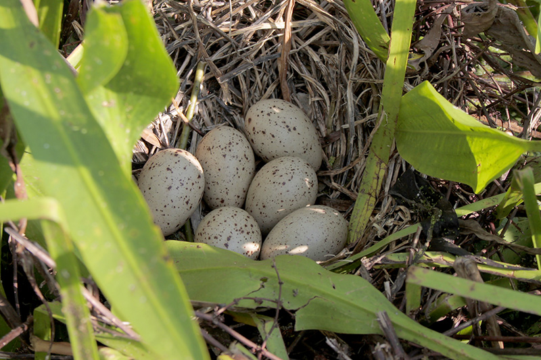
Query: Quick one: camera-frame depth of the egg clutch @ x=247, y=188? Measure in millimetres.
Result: That's 291 millimetres.
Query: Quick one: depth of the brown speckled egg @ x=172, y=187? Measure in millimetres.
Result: That's 260 millimetres.
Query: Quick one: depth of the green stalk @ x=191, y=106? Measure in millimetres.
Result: That's 289 millimetres.
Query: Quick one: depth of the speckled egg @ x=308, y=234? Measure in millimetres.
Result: That's 249 millimetres.
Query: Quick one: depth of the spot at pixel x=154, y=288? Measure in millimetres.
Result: That's 137 millimetres.
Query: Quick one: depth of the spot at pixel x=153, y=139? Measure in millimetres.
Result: That's 281 millimetres.
